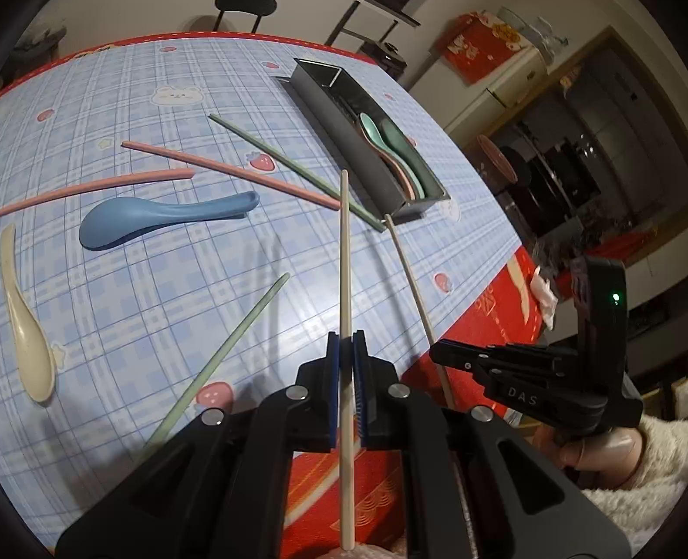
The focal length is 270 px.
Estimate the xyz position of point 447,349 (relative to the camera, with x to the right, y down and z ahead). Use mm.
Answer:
(84, 57, 201)

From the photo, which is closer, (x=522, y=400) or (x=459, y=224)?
(x=522, y=400)

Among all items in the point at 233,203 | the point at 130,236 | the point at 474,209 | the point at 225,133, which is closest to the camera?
the point at 130,236

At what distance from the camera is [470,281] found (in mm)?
325

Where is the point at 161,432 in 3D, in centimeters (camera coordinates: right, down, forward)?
(-10.9, 9.2, 11.3)

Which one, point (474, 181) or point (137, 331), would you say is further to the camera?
point (474, 181)

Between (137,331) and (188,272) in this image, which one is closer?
(137,331)

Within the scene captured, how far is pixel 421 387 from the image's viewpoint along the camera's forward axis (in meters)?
0.220

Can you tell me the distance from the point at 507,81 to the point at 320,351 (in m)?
1.929

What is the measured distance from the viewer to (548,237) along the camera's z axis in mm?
2758

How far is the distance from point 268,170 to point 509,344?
27.3 centimetres

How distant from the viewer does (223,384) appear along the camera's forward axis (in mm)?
147

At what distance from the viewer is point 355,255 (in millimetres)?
243

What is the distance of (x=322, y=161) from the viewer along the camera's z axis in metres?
0.273

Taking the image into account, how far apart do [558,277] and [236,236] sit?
278.9 centimetres

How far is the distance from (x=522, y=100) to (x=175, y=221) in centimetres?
234.9

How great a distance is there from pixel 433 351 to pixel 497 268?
0.261 meters

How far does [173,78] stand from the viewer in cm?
21.5

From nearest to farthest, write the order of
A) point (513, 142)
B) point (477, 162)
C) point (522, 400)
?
point (522, 400)
point (477, 162)
point (513, 142)

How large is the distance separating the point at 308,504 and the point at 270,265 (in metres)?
0.179

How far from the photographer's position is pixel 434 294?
10.91 inches

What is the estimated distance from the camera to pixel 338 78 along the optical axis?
13.76 inches

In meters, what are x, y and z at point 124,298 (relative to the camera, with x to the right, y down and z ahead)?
(-0.143, 0.013, 0.131)
